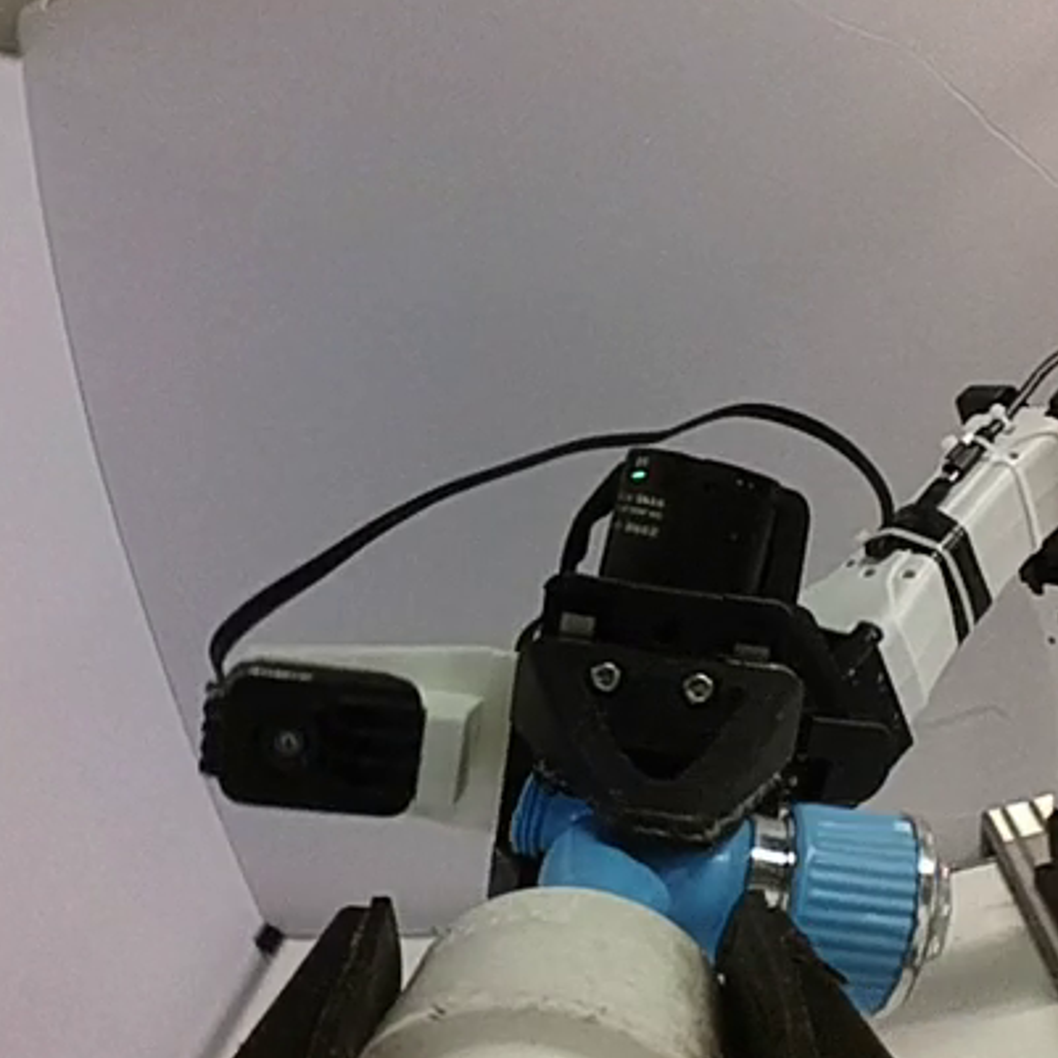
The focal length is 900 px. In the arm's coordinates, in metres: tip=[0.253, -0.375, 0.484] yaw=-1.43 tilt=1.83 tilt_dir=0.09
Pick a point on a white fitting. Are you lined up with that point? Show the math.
White fitting: at (558, 1017)
Where the gripper would land if lowered vertically: (577, 942)
Error right in the image ≈ -0.001 m
Error up in the image ≈ -0.019 m
Image right, in the arm's axes = (cos(yaw), sin(yaw)) = (cos(-1.43), sin(-1.43)) = (0.140, -0.990)
Image up, in the arm's axes = (-sin(yaw), cos(yaw)) = (0.990, 0.140)
Move = error right × image right + error up × image up = -0.001 × (0.140, -0.990) + (-0.019) × (0.990, 0.140) = (-0.019, -0.002) m
Goal = tip + move = (0.253, -0.375) + (-0.019, -0.002) = (0.234, -0.377) m
Distance to move = √((-0.019)² + (-0.002)²) = 0.019 m
Lined up (within 0.02 m)? 0.019 < 0.02, so yes
